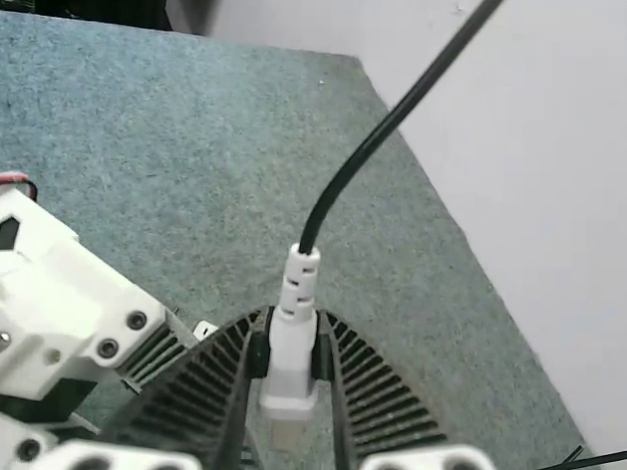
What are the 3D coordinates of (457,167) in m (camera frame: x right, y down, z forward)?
(0.201, -0.094, 0.626)

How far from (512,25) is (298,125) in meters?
0.293

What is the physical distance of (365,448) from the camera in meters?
0.079

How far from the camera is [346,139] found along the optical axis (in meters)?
0.649

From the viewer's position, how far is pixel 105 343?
13.2 centimetres

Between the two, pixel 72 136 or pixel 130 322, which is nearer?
pixel 130 322

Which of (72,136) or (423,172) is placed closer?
(72,136)

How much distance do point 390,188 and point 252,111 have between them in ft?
0.705

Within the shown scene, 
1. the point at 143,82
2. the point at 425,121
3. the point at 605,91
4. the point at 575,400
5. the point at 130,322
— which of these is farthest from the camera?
the point at 425,121

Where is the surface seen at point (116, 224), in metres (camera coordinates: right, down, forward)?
(-0.189, -0.010, 0.438)

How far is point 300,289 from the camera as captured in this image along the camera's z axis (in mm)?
119

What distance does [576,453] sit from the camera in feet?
1.598

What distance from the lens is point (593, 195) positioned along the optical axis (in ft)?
1.564

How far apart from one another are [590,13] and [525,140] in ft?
0.473

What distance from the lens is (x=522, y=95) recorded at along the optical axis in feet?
1.754

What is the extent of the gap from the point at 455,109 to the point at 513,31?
11.8 centimetres

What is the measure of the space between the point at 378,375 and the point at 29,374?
96mm

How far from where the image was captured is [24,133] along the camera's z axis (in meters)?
0.458

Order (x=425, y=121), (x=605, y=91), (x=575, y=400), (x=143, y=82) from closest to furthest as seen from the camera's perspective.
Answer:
(x=605, y=91), (x=575, y=400), (x=143, y=82), (x=425, y=121)

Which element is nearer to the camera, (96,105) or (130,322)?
(130,322)

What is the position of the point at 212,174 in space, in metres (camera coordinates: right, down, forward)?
(-0.115, -0.069, 0.518)

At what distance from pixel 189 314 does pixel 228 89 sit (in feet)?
1.104

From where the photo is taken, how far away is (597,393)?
0.490 m
